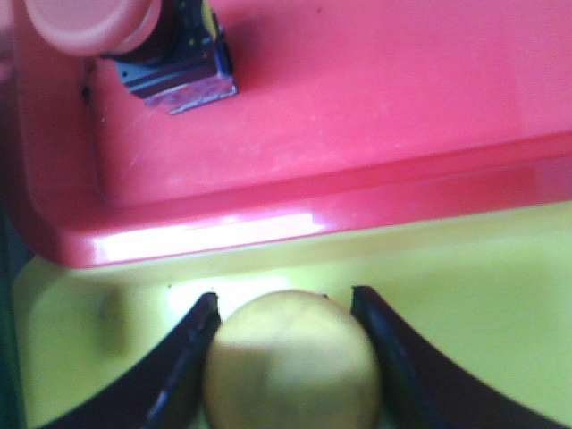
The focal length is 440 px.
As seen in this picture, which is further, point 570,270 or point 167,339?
point 570,270

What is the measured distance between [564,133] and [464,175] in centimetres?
5.3

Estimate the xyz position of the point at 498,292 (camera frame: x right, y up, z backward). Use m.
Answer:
(0.082, -0.034, -0.169)

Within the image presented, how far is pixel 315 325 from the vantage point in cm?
9.0

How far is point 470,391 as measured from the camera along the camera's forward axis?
0.070 m

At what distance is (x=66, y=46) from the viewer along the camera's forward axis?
12.2cm

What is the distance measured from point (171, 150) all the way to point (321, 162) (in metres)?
0.067

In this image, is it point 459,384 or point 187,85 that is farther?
point 187,85

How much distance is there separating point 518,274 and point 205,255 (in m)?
0.118

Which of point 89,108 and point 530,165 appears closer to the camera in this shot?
point 530,165

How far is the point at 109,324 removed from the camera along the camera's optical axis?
0.199 meters

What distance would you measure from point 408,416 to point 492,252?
116 mm

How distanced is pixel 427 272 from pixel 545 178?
0.055m

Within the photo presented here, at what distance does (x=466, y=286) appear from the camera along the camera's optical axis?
0.562 ft

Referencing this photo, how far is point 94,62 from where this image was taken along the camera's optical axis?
205 millimetres

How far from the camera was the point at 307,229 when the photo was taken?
153 mm

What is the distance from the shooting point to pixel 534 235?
0.166 meters

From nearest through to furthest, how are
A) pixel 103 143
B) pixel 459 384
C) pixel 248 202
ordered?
pixel 459 384 → pixel 248 202 → pixel 103 143

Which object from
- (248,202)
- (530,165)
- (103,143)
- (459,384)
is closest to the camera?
(459,384)

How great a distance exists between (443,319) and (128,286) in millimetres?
133

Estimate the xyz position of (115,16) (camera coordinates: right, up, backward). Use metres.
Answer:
(-0.044, 0.050, -0.117)

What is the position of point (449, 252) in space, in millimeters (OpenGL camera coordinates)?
(65, -19, -172)

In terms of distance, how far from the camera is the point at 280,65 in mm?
188
